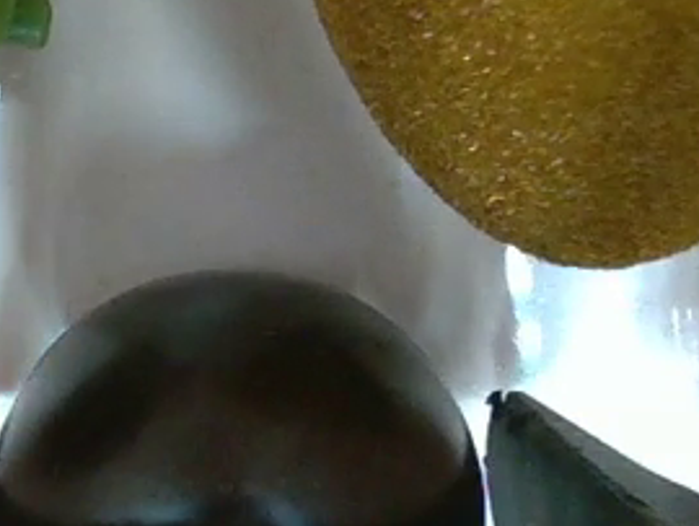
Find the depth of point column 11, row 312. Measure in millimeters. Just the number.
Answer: 148
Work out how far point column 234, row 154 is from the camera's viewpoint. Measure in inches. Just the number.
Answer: 5.5
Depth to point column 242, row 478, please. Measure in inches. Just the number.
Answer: 4.2
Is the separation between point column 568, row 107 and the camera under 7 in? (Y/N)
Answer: Y
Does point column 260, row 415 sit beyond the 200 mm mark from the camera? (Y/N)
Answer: N
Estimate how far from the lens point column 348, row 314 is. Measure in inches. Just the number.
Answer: 5.1
